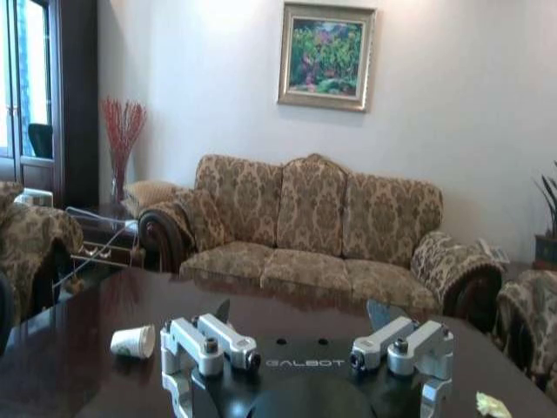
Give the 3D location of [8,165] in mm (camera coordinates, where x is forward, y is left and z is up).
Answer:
(2593, 2524, 321)

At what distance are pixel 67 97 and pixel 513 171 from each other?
158.07 inches

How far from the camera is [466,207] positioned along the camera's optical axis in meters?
2.57

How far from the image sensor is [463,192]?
8.415 ft

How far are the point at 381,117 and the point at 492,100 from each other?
0.95 metres

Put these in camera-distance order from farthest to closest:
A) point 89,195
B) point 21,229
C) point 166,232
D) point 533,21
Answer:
point 89,195
point 533,21
point 166,232
point 21,229

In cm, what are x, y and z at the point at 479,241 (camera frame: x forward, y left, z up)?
(231.3, -163.4, -18.5)

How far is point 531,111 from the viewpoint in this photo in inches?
96.36

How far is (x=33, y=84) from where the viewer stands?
2.51 meters

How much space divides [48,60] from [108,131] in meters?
0.61

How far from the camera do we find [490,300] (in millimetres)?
1683

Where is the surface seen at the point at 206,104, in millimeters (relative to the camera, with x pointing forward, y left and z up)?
(2768, 734, 786)

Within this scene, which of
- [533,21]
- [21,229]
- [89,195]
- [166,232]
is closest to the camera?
[21,229]

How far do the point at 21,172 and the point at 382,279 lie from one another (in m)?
3.21

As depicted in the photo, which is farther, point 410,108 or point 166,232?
point 410,108

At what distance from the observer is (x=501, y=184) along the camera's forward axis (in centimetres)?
252.0

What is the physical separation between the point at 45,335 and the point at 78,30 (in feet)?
8.21

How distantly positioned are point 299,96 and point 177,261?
5.184 ft

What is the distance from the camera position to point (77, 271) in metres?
2.04

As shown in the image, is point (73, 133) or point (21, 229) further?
point (73, 133)

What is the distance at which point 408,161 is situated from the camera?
2608 millimetres

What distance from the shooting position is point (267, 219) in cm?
243.3

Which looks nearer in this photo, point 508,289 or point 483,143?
point 508,289
